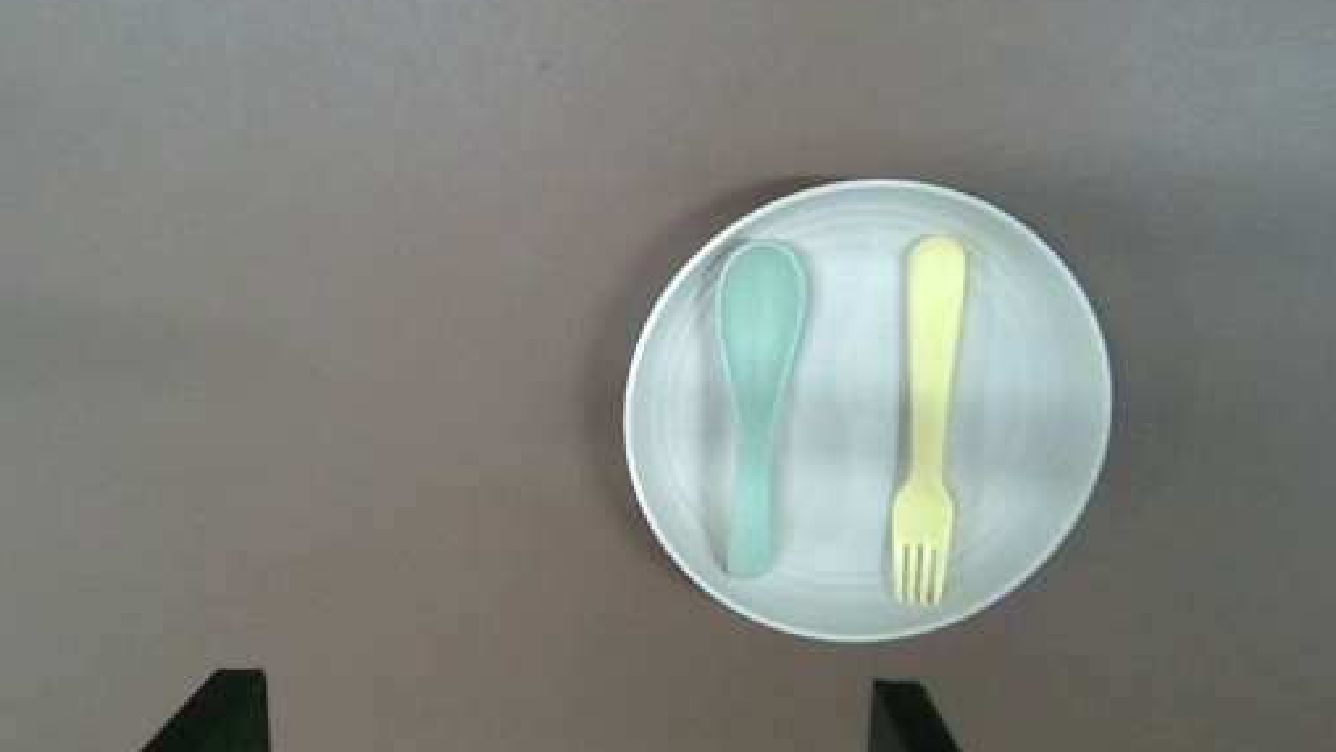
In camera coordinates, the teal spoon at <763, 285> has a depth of 41.5 cm.
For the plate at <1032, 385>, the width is 19.9 cm.
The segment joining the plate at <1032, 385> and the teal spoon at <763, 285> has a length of 12.5 cm.
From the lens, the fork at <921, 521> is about 44.5 cm away.
